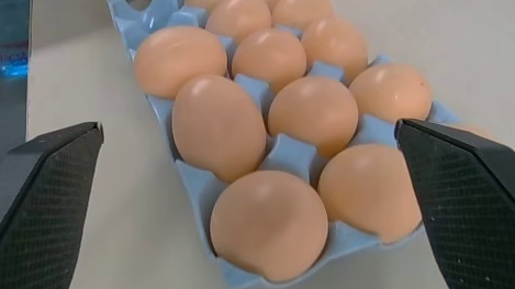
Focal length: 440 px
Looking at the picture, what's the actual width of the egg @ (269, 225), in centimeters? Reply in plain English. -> A gripper closing on the egg @ (269, 225) needs an opening of about 4.2 centimeters.
